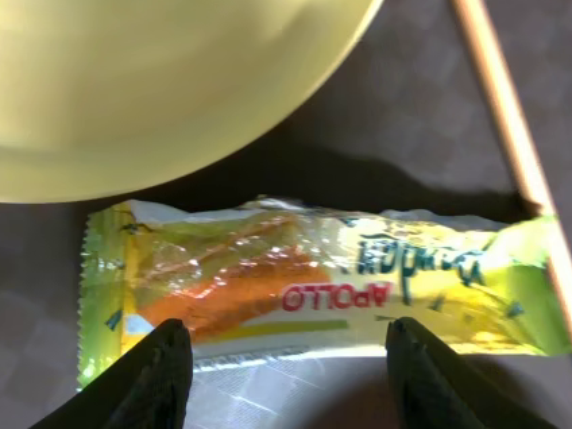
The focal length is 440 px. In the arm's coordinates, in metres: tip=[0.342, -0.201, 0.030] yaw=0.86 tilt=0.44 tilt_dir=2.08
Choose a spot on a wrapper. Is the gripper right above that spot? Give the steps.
Wrapper: at (283, 278)
Going straight down, the gripper lands at: (264, 301)
Gap right in the image ≈ 0.005 m
Gap up in the image ≈ 0.006 m
Image right, in the arm's axes = (cos(yaw), sin(yaw)) = (cos(0.86), sin(0.86)) = (0.652, 0.758)
Image up, in the arm's axes = (-sin(yaw), cos(yaw)) = (-0.758, 0.652)
Move = gap right × image right + gap up × image up = 0.005 × (0.652, 0.758) + 0.006 × (-0.758, 0.652) = (-0.001, 0.008) m
Goal = tip + move = (0.342, -0.201) + (-0.001, 0.008) = (0.341, -0.193) m
Length of the move = √((-0.001)² + 0.008²) = 0.008 m
Lined up (within 0.02 m)? 0.008 < 0.02, so yes
